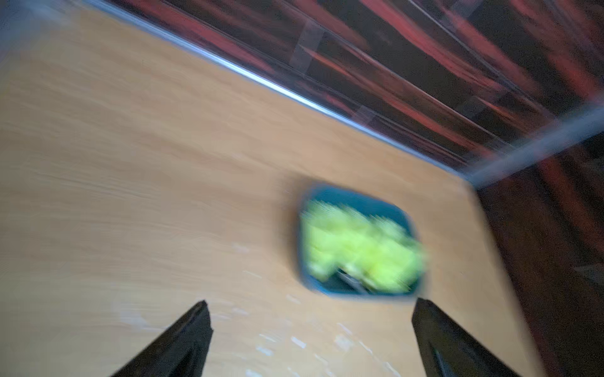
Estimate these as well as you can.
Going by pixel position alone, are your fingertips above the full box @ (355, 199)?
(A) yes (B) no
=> B
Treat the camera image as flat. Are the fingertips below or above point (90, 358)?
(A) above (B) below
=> A
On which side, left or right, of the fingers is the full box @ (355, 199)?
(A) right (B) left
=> A
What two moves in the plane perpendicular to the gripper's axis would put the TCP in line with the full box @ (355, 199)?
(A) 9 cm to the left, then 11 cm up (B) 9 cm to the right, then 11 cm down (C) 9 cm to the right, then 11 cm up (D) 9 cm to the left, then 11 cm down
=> B
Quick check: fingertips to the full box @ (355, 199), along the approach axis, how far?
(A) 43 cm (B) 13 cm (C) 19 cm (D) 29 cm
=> D
